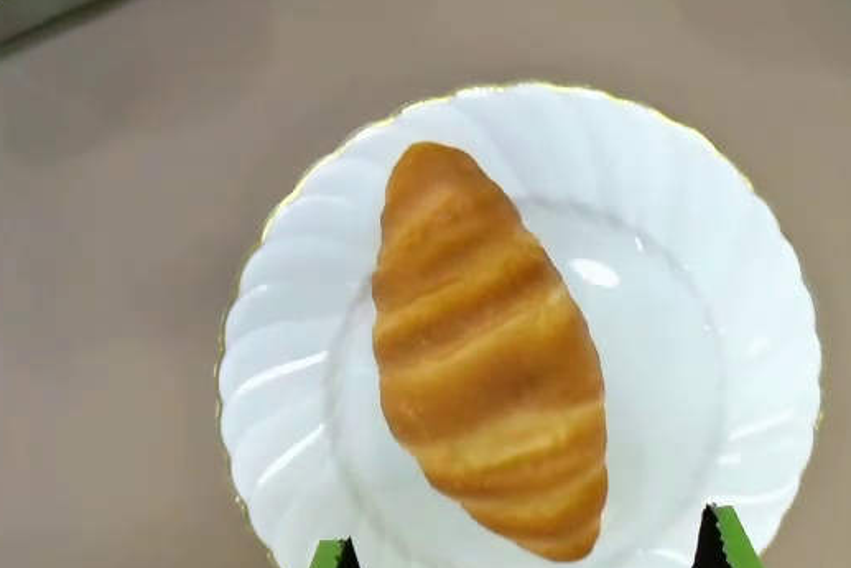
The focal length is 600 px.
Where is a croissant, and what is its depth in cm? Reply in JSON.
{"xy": [489, 371], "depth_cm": 16.6}
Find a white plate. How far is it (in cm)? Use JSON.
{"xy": [677, 264], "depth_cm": 20.0}
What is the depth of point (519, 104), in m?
0.184
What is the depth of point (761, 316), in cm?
20.4
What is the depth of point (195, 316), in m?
0.206
